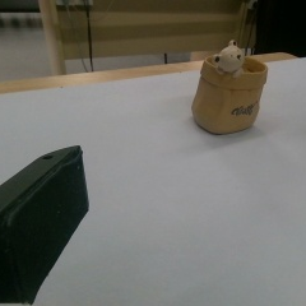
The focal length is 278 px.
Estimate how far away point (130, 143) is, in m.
0.30
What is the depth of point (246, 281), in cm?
18.8
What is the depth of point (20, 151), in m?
0.27
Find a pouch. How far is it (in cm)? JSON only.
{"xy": [227, 96], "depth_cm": 30.8}
